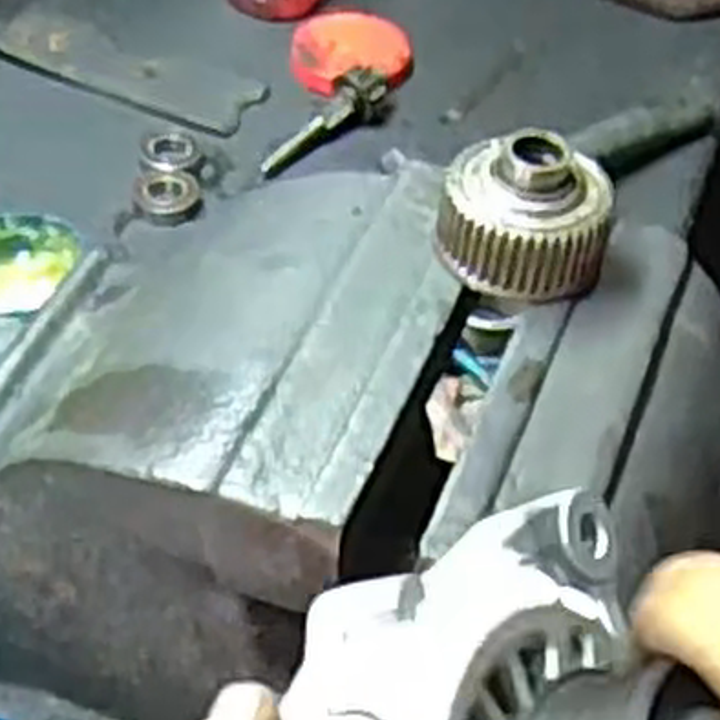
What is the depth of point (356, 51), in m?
1.03
